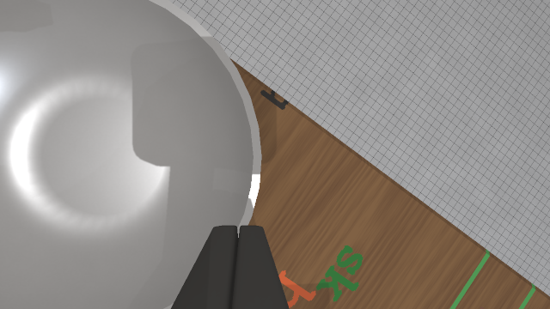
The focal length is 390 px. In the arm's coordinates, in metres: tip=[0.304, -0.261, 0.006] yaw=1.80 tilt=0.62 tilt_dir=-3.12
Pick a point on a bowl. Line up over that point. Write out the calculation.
Bowl: pixel (115, 152)
Spot straight below the gripper: (233, 206)
Offset right in the picture ≈ -0.049 m
Offset up in the picture ≈ 0.021 m
Picture right, in the arm's axes = (cos(yaw), sin(yaw)) = (cos(1.80), sin(1.80)) = (-0.227, 0.974)
Picture up, in the arm's axes = (-sin(yaw), cos(yaw)) = (-0.974, -0.227)
Move = offset right · picture right + offset up · picture up = -0.049 · (-0.227, 0.974) + 0.021 · (-0.974, -0.227) = (-0.009, -0.052) m
Target = tip + move = (0.304, -0.261) + (-0.009, -0.052) = (0.295, -0.313) m
Distance to move = √((-0.009)² + (-0.052)²) = 0.053 m
Already lined up (within 0.02 m)? 0.053 ≥ 0.02, so no
